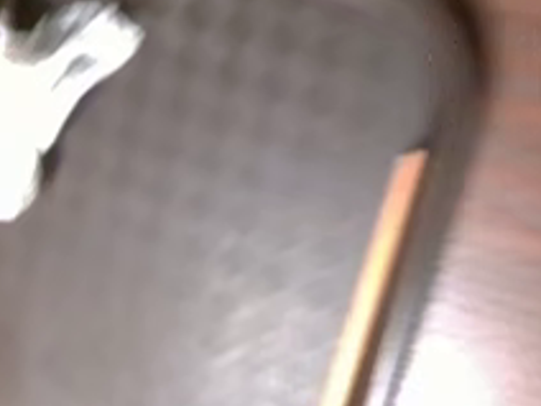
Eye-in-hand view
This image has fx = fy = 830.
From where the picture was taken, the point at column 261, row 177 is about 31.1 cm away.
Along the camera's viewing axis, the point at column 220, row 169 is 31.6 cm out.
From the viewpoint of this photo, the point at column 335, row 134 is 29.7 cm away.
